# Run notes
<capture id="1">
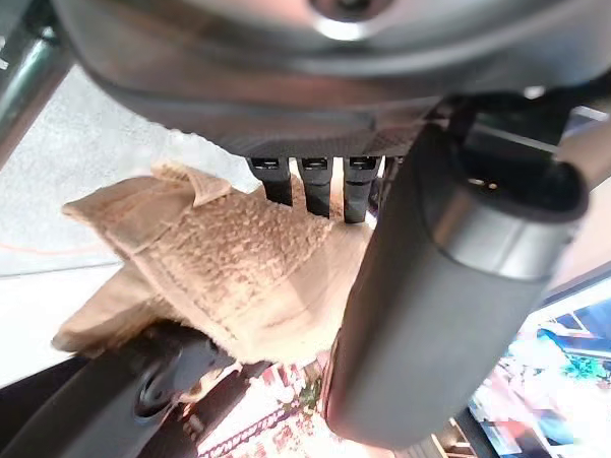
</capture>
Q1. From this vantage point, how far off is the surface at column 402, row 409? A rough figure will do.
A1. 3 inches.

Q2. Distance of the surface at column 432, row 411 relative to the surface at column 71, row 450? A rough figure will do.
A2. 5 inches.

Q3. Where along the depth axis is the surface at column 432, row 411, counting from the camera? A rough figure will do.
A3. 3 inches.

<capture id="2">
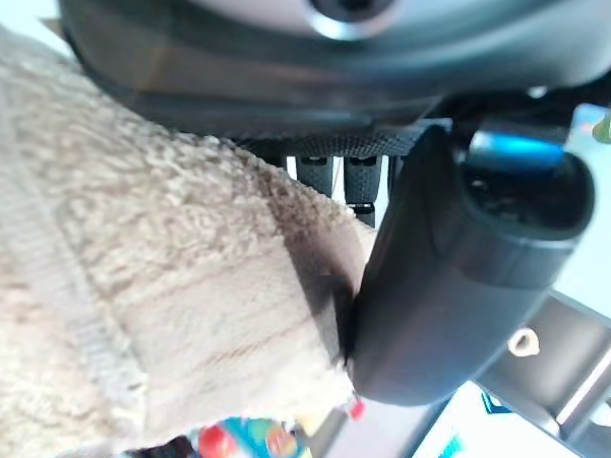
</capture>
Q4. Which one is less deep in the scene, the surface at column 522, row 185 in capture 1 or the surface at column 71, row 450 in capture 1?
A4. The surface at column 522, row 185 in capture 1.

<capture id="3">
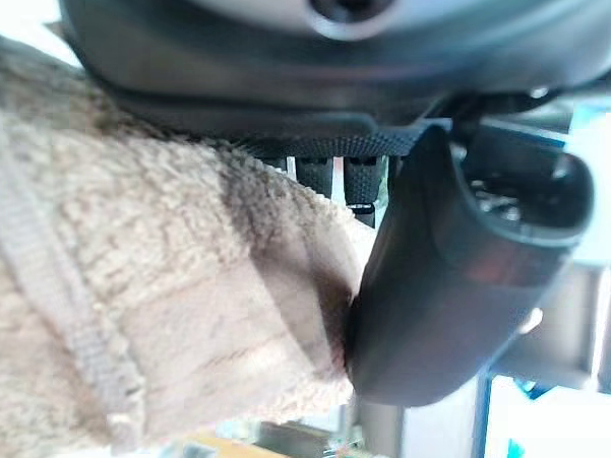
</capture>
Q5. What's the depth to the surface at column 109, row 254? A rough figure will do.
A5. 3 inches.

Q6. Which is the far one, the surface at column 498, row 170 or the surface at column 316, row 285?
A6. The surface at column 316, row 285.

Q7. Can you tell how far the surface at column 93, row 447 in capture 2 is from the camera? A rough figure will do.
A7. 3 inches.

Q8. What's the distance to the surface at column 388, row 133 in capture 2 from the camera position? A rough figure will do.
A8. 3 inches.

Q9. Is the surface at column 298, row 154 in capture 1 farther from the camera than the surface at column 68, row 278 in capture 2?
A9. Yep.

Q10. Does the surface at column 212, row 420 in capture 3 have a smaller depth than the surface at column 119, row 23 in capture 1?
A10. Nope.

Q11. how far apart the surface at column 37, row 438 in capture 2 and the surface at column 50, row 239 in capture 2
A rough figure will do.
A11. 2 inches.

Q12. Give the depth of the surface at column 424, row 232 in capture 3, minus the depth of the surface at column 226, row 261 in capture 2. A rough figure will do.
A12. -1 inch.

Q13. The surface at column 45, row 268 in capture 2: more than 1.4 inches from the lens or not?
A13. Yep.

